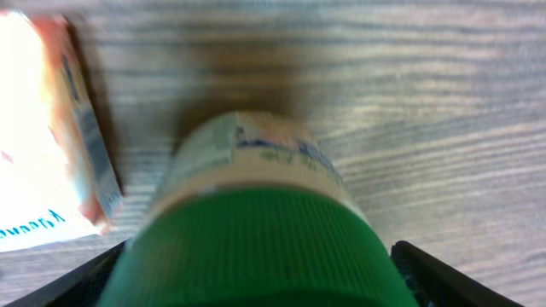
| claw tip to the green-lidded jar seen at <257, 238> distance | 4.3 centimetres |
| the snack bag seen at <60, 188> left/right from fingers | 6.9 centimetres to the left |
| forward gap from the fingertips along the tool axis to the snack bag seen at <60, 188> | 0.5 centimetres |
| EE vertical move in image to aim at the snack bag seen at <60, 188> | Up |
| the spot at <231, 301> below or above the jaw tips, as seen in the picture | Below |
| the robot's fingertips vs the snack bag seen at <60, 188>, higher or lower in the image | Lower |
